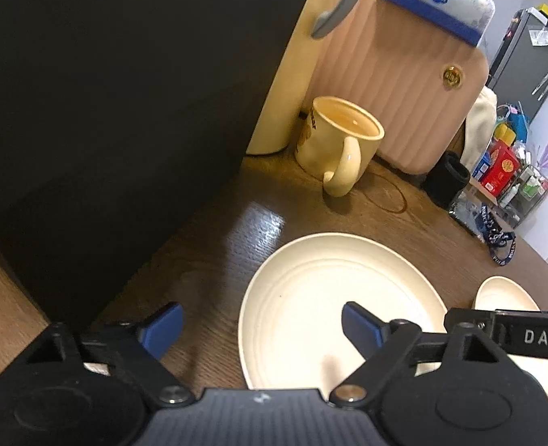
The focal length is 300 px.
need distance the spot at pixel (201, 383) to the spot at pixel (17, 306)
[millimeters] 160 millimeters
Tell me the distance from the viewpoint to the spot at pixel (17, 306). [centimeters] 16.6 centimeters from the camera.
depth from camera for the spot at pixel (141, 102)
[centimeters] It's roughly 12.7 centimeters from the lens.
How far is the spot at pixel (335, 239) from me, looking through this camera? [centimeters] Estimated at 26.9 centimeters.
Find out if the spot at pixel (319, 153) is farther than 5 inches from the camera yes
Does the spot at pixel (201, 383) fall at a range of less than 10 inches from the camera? yes
